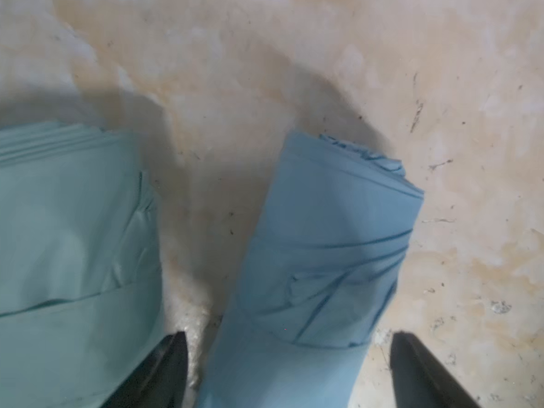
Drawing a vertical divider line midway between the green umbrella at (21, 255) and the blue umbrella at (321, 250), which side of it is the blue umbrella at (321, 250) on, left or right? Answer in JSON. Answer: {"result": "right"}
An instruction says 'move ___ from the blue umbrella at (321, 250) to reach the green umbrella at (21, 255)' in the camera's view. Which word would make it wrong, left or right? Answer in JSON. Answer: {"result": "right"}
